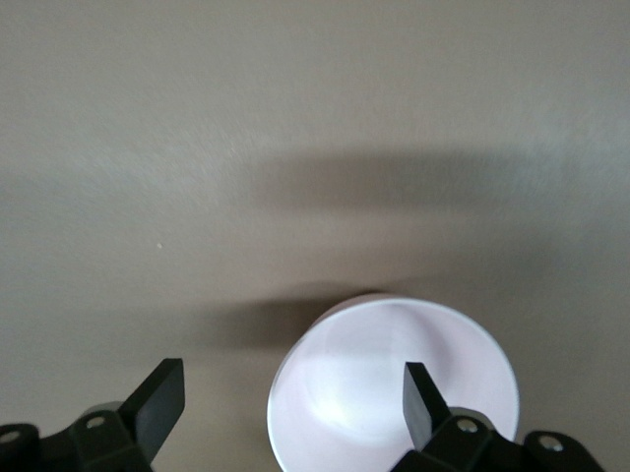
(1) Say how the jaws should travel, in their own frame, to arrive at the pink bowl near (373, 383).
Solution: Right by 1.7 in, then down by 1.0 in, then forward by 2.0 in.
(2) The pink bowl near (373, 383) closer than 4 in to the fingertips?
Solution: Yes.
